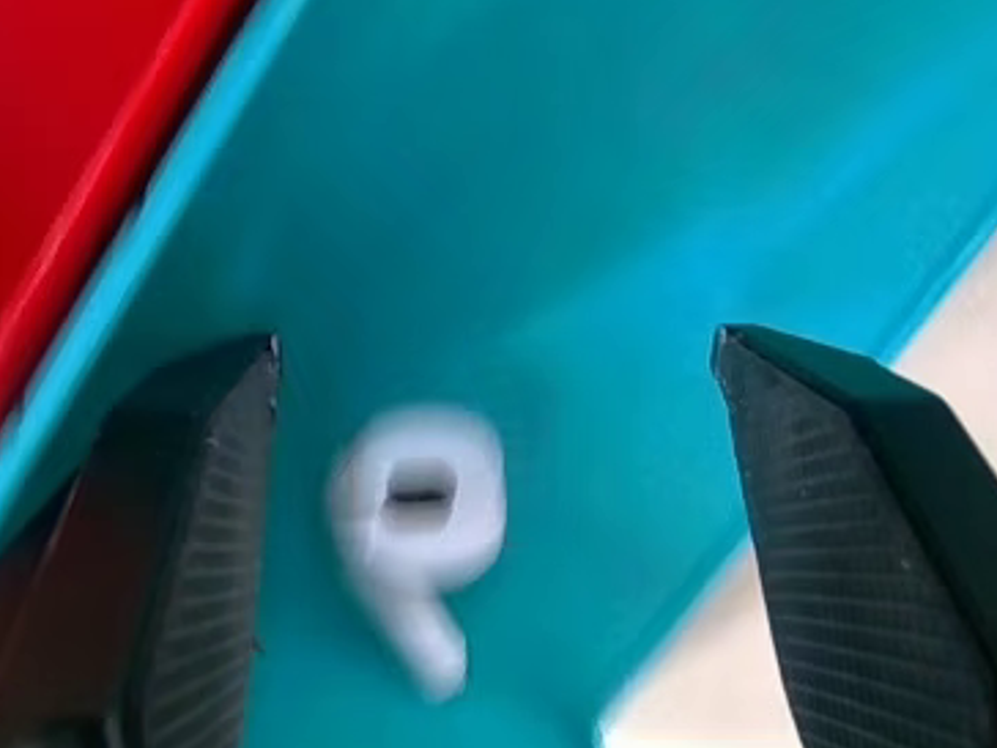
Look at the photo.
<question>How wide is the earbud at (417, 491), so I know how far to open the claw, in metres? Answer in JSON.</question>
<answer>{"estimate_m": 0.016}</answer>
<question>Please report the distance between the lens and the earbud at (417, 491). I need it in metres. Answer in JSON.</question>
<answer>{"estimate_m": 0.114}</answer>
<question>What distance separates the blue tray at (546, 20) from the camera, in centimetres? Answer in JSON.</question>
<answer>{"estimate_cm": 10.3}</answer>
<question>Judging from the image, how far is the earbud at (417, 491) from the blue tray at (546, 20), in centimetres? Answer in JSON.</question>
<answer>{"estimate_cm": 5.0}</answer>
